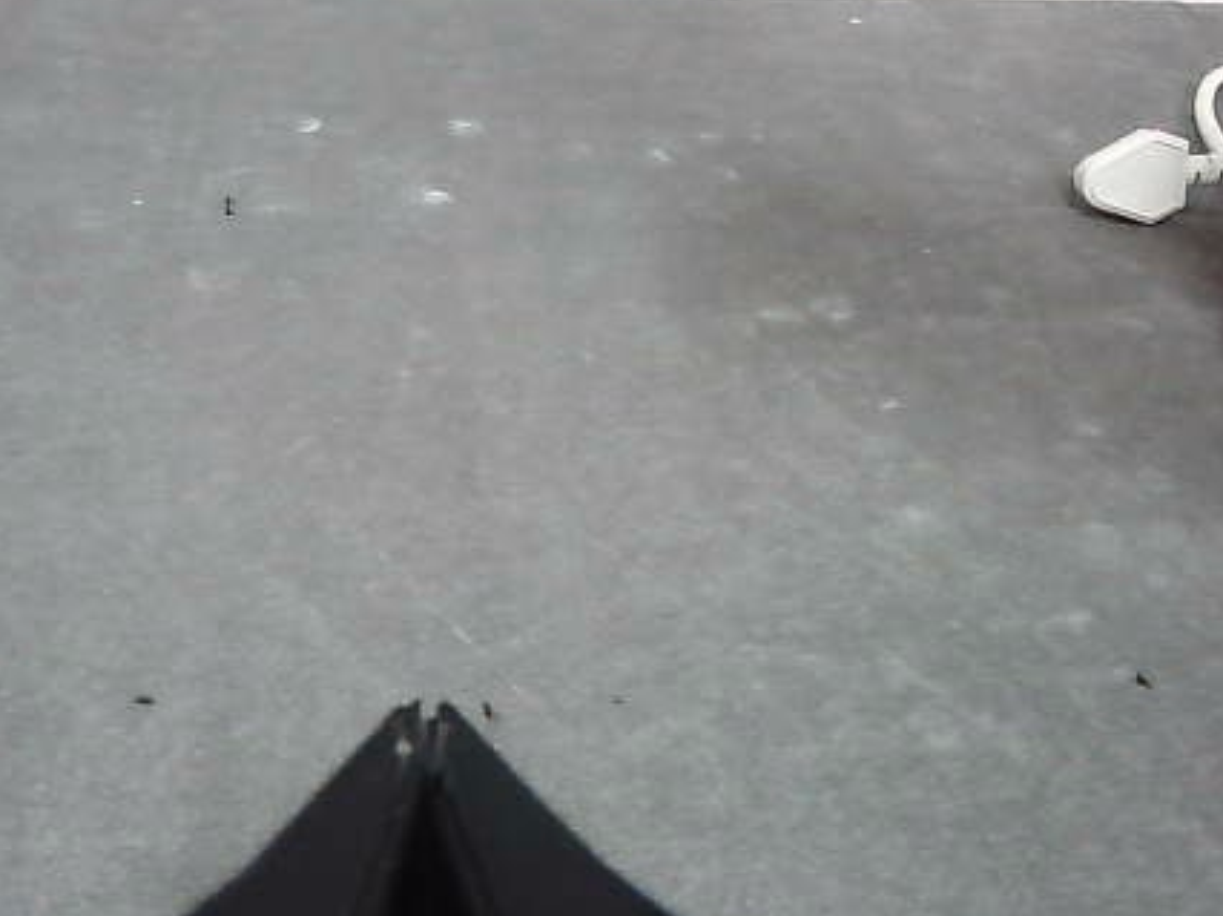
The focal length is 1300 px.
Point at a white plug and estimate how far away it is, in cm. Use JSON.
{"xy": [1132, 179], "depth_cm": 47.4}
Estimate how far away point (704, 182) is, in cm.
49.3
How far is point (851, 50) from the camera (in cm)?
62.6
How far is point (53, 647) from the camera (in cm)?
28.1
